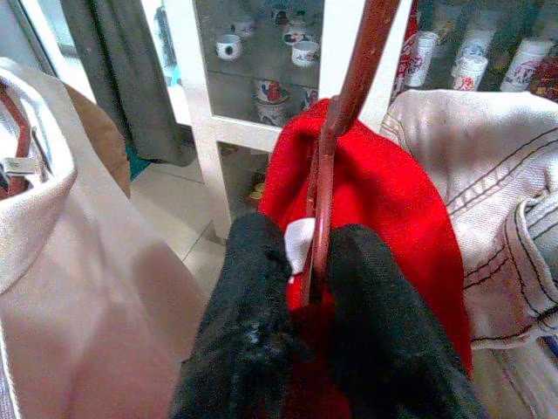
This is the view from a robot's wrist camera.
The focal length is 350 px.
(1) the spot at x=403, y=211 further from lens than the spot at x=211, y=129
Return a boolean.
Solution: False
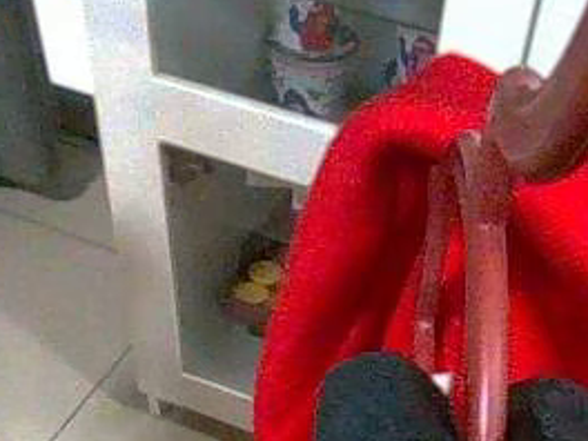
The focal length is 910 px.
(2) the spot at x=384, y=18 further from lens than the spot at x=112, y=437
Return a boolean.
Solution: False
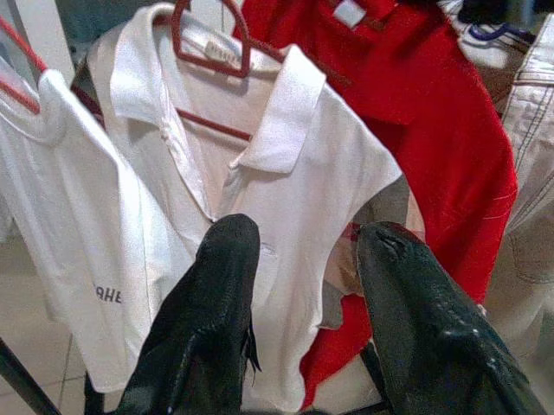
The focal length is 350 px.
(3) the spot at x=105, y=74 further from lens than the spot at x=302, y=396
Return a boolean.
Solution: False
